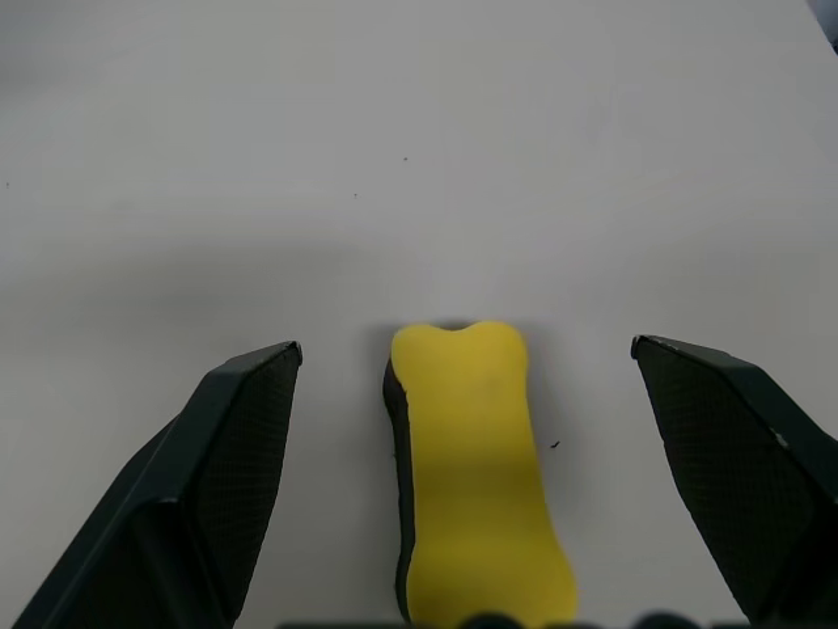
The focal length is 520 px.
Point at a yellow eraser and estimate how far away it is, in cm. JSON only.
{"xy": [479, 465], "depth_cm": 12.2}
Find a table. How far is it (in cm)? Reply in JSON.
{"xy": [394, 157], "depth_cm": 18.5}
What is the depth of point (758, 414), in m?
0.07
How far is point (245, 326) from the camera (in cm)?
14.9
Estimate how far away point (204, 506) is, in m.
0.06
